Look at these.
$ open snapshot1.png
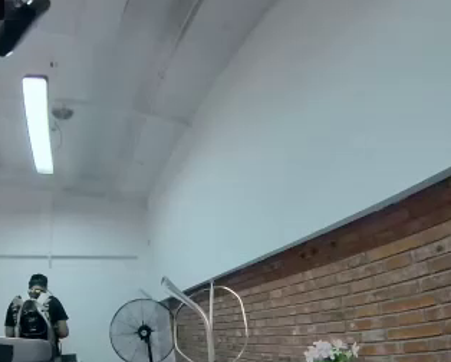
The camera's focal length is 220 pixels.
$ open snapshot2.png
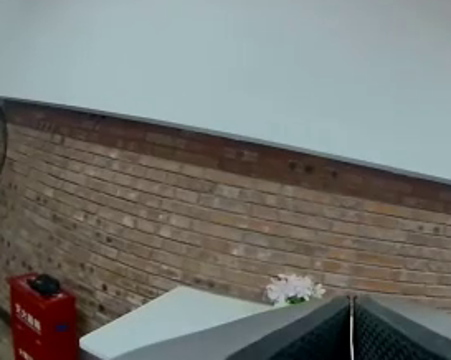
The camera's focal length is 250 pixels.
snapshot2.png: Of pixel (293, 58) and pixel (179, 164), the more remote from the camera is pixel (179, 164).
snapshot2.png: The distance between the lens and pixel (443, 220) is 0.8 meters.
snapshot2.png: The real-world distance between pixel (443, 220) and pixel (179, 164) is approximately 1.3 meters.
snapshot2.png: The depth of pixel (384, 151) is 0.8 meters.
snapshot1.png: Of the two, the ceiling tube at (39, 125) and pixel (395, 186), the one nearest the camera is pixel (395, 186).
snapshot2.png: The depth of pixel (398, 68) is 0.9 meters.
